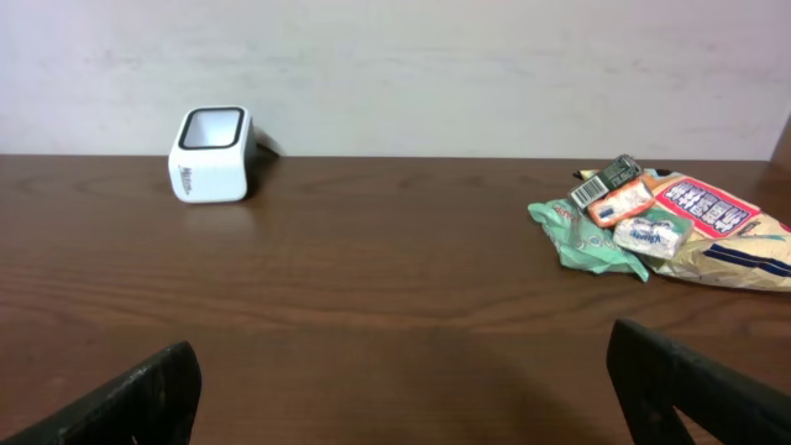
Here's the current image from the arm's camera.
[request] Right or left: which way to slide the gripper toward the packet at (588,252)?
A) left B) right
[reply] B)
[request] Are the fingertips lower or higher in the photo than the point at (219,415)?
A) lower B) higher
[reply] B)
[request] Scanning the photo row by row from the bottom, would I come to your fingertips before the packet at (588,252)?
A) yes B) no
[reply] A)
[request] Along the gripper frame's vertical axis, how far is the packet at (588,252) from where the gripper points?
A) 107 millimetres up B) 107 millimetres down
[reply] B)
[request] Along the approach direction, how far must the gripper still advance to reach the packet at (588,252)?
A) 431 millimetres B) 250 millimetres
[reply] B)
